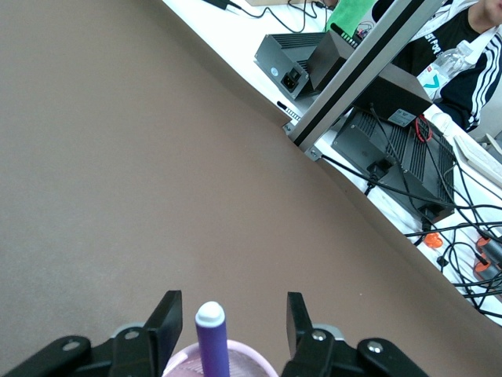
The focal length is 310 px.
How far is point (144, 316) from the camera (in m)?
0.254
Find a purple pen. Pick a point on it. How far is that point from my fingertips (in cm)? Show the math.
Where the fingertips would meet: at (234, 307), depth ~ 16.4 cm
Purple pen: at (209, 317), depth ~ 12.6 cm
Ahead = object depth - fingertip depth = 12.6 - 16.4 = -3.8 cm
Right of the fingertips ~ -0.8 cm
Down from the fingertips ~ -1.0 cm
Straight-line distance = sqrt(ahead**2 + right**2 + down**2) = sqrt((-3.8)**2 + (-0.8)**2 + (-1.0)**2) = 4.0 cm
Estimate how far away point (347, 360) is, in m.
0.106
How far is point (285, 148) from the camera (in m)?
0.462
